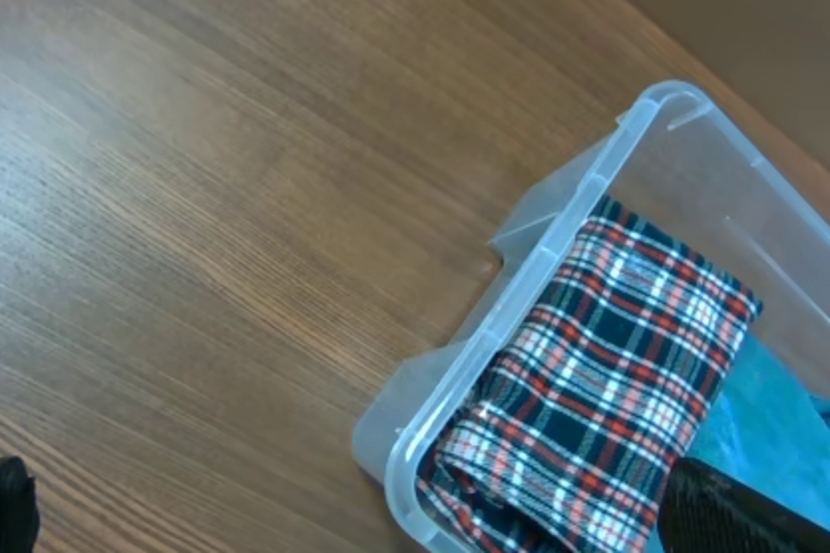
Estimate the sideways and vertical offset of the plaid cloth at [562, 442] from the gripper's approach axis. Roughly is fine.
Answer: Move the gripper 12 centimeters to the right and 18 centimeters down.
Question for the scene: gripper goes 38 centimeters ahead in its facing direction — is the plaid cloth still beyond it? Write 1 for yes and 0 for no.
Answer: 0
